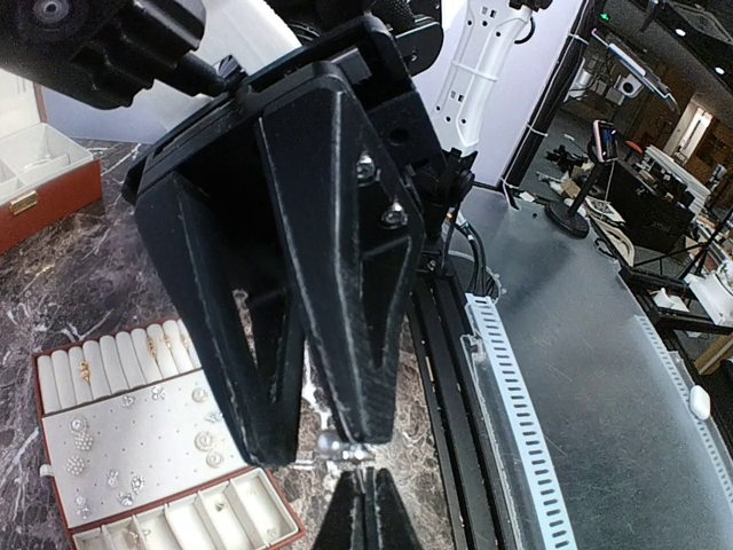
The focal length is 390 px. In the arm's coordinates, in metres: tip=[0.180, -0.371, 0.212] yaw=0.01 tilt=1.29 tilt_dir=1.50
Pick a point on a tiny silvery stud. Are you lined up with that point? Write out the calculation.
Tiny silvery stud: at (328, 442)
Spot straight below the gripper: below the picture
Gap right in the picture ≈ -0.015 m
Gap up in the picture ≈ 0.001 m
Picture right, in the arm's axes = (cos(yaw), sin(yaw)) = (cos(0.01), sin(0.01)) = (1.000, 0.010)
Picture up, in the arm's axes = (-sin(yaw), cos(yaw)) = (-0.010, 1.000)
Move = gap right × picture right + gap up × picture up = -0.015 × (1.000, 0.010) + 0.001 × (-0.010, 1.000) = (-0.015, 0.001) m
Target = tip + move = (0.180, -0.371) + (-0.015, 0.001) = (0.165, -0.370) m
Distance to move = √((-0.015)² + 0.001²) = 0.015 m
Lined up (within 0.02 m)? 0.015 < 0.02, so yes
